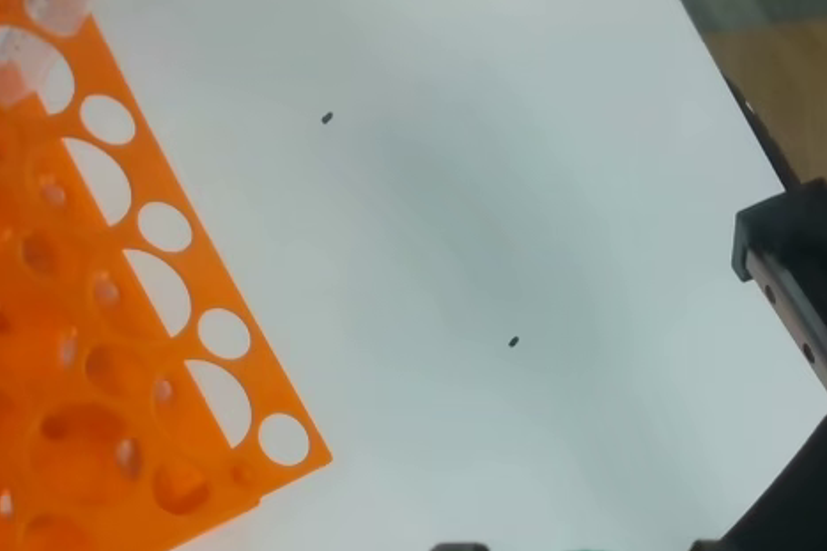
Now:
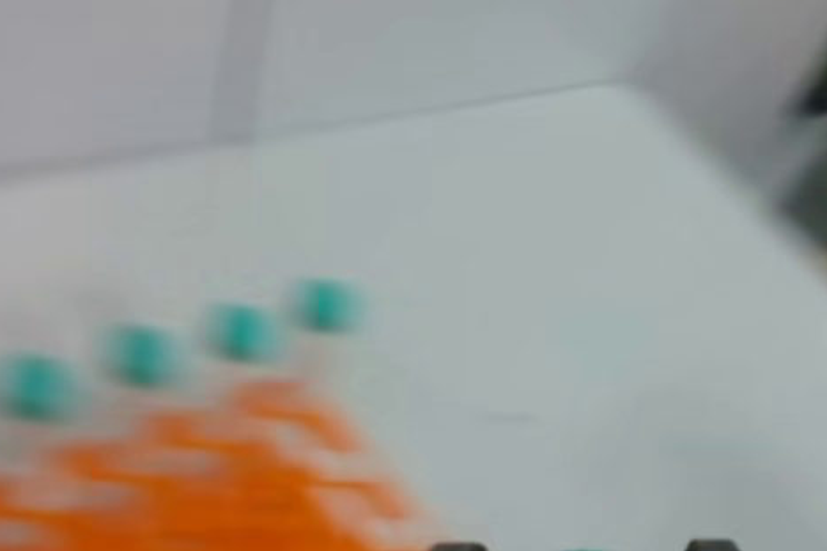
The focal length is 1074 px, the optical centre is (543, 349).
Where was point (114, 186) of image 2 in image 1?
out of view
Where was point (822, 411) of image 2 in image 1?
[702, 199]
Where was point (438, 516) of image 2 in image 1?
[275, 232]
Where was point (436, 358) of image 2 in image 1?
[291, 33]
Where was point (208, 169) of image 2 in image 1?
out of view
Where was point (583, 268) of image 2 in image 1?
out of view
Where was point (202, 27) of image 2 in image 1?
out of view
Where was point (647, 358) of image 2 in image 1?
[534, 97]
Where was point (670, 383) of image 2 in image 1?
[555, 132]
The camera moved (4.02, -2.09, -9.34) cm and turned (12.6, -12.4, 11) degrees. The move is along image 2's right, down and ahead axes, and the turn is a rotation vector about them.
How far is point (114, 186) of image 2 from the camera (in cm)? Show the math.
Match in image 1: out of view, so can't triangulate
Depth by eye: about 57.1 cm
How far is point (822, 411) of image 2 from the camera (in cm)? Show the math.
Match in image 1: (702, 199)
Lens distortion: small
Corrected for the turn = (702, 199) rotated by (-12.6, 12.4, -11) degrees = (937, 382)
Disparity in x = 937 - 822 = 115 px
Pixels from centre = 937 - 543 = 394 px
Depth = (focal length * move right - pixels from centre * move ahead) / disparity = (1074 * 4.02 - 394 * (-9.34)) / 115 = (4317.48 - (-3679.96)) / 115 = 7997.44 / 115 = 69.5 cm
